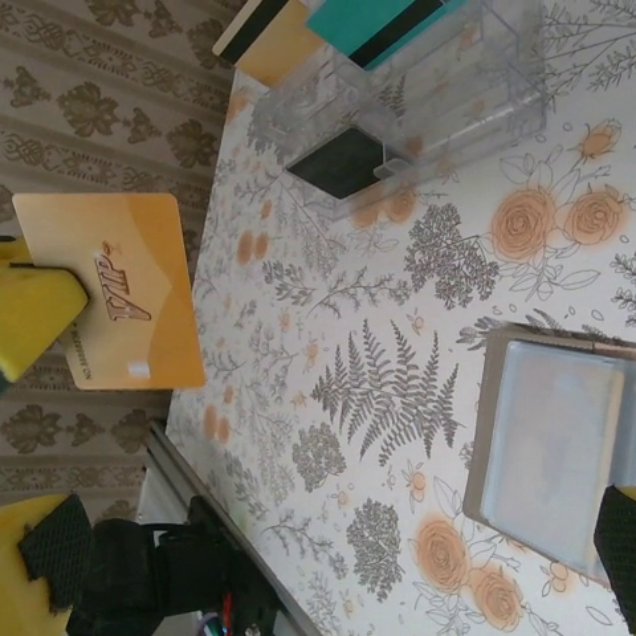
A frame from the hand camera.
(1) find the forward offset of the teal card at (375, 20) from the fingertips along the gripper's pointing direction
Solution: 27.9 centimeters
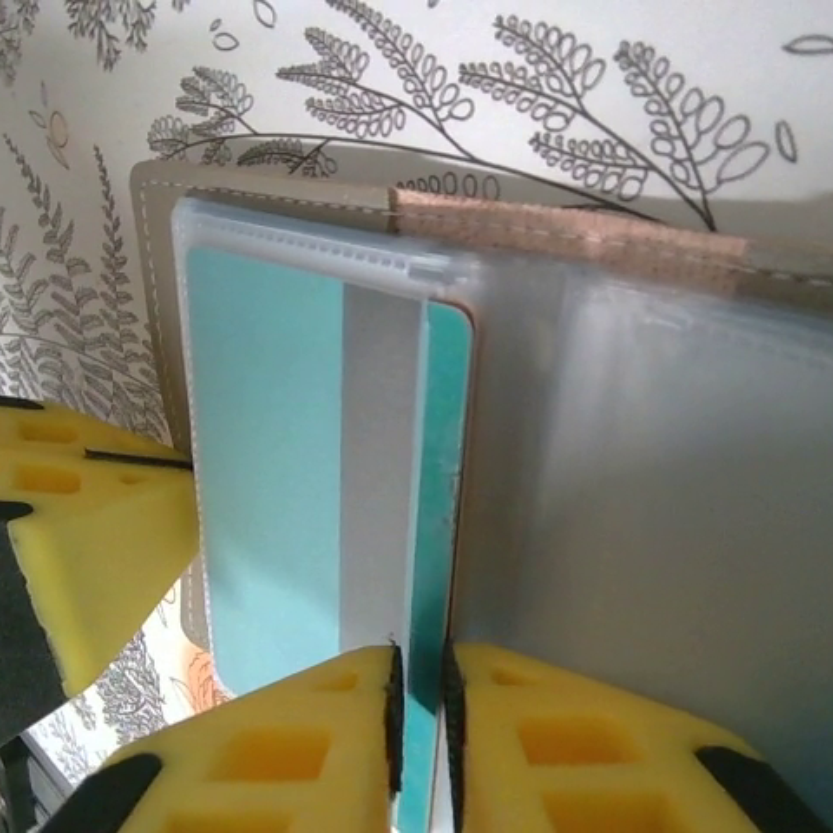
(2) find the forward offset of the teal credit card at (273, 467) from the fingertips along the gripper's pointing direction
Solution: 2.3 centimeters
